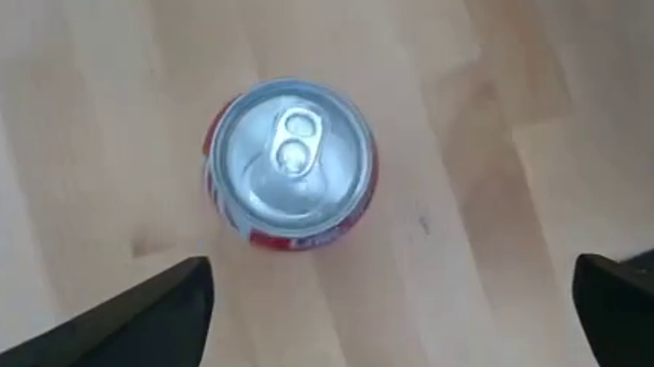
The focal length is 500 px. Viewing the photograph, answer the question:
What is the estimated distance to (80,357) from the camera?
6.3cm

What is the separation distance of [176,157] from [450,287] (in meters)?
0.176

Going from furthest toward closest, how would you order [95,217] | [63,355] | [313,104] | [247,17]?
[247,17] → [95,217] → [313,104] → [63,355]

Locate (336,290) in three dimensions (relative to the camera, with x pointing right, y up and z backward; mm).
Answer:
(6, -61, -281)

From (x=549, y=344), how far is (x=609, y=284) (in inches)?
8.89

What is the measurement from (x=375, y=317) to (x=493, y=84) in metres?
0.160

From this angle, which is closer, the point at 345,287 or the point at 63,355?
the point at 63,355

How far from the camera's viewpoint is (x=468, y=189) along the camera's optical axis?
0.966 feet

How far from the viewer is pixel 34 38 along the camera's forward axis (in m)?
0.287

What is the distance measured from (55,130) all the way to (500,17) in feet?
0.901

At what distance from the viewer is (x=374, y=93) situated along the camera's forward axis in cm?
29.7

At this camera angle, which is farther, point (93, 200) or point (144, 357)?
point (93, 200)

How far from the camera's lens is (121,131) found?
0.284m

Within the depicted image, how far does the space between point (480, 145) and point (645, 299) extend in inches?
8.86

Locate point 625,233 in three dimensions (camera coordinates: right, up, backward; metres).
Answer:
(0.187, -0.032, -0.299)

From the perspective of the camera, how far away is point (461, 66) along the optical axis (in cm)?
30.4

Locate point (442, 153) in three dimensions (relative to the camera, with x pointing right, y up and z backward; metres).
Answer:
(0.070, 0.018, -0.296)

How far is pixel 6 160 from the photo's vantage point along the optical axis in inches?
10.92

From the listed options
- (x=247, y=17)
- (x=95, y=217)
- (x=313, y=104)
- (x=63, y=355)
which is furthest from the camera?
(x=247, y=17)

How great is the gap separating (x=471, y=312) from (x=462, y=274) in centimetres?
2.3

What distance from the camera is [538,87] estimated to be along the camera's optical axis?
1.004 ft

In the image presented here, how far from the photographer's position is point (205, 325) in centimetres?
9.6
